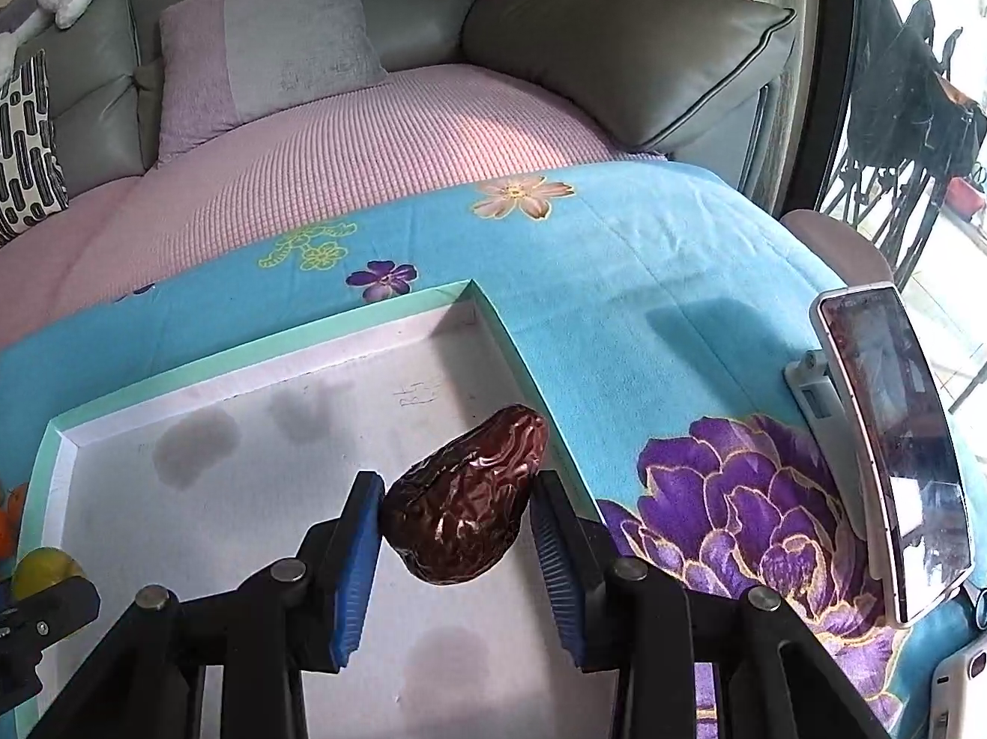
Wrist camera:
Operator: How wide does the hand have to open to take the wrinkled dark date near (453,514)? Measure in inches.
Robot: Edge to edge, the wrinkled dark date near (453,514) spans 1.2 in.
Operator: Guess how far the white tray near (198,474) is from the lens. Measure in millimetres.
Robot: From the lens, the white tray near (198,474) is about 217 mm away.
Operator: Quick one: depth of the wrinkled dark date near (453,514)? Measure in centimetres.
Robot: The z-distance from the camera to the wrinkled dark date near (453,514) is 10.6 cm.
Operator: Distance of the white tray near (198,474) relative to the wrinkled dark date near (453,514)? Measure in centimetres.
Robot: The direct distance between the wrinkled dark date near (453,514) and the white tray near (198,474) works out to 17.8 cm.
